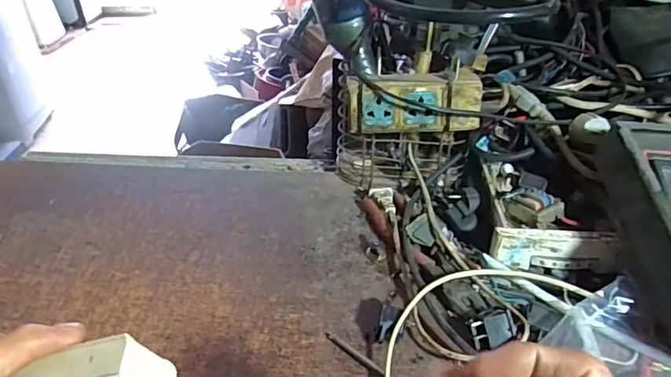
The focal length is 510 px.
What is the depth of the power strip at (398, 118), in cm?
52.7
